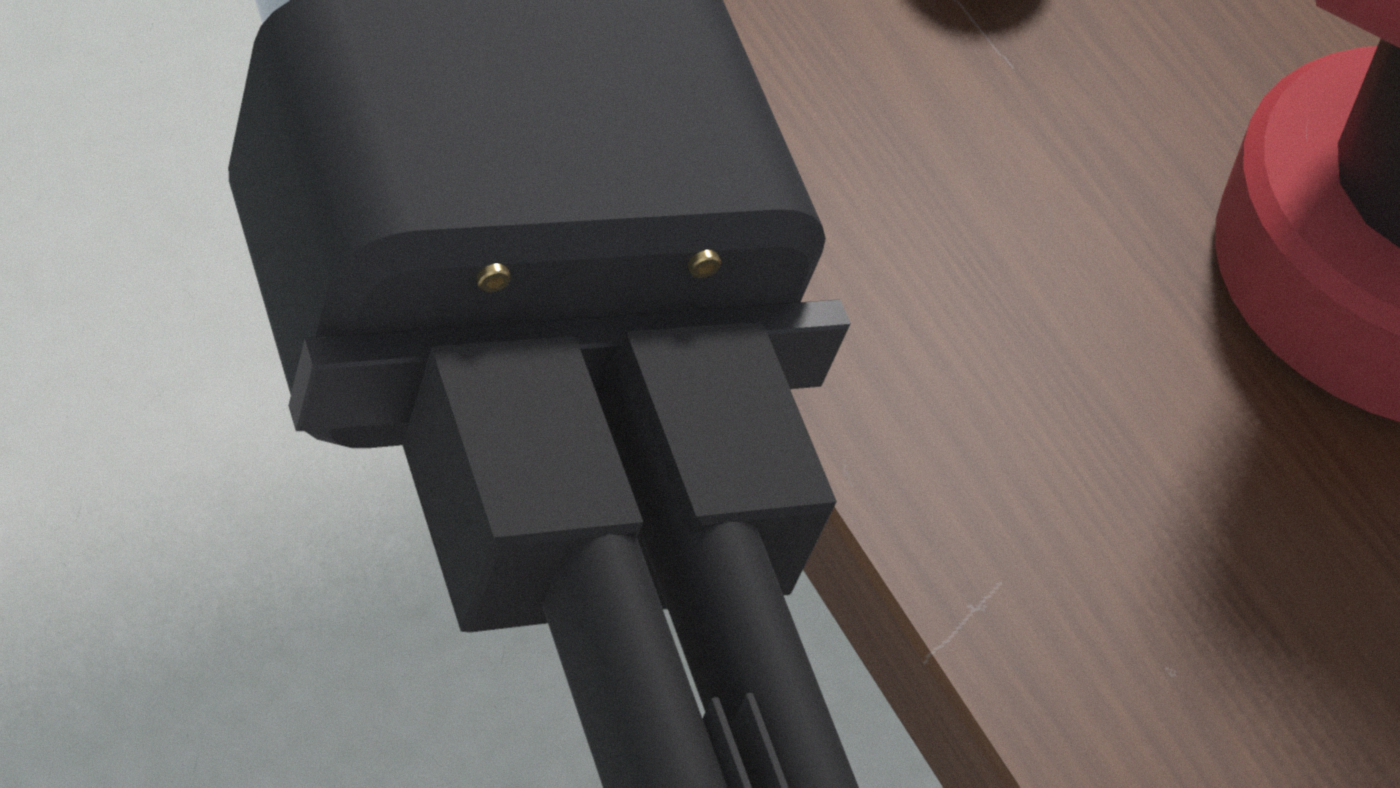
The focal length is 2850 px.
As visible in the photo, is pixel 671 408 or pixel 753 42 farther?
pixel 753 42

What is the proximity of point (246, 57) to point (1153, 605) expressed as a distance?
1493 millimetres

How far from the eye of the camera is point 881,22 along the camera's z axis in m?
0.750

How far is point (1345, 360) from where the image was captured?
670 millimetres

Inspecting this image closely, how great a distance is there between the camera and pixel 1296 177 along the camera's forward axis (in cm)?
68.0

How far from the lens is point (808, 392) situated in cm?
66.5

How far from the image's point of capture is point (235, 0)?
2.075 m

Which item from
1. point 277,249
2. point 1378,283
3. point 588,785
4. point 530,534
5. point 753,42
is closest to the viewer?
point 530,534

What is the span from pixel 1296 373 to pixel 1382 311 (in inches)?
1.41

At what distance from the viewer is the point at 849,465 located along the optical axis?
652 mm

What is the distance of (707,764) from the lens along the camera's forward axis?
386 mm

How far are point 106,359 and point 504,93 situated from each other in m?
1.454

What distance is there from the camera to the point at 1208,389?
2.233 feet

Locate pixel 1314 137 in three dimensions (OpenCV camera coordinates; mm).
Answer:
(149, -62, 690)

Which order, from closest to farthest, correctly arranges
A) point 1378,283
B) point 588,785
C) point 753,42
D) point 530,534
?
point 530,534
point 1378,283
point 753,42
point 588,785

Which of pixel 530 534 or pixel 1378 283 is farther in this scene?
pixel 1378 283

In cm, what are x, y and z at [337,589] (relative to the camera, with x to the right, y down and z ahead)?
(-22.3, 12.0, 175.2)

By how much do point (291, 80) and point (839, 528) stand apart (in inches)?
9.51

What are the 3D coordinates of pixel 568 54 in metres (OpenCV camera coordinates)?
(-0.021, -0.053, 0.446)

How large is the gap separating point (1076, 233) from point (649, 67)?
27.9 cm

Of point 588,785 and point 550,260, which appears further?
point 588,785

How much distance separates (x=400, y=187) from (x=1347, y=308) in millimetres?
310

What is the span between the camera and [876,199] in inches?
27.88
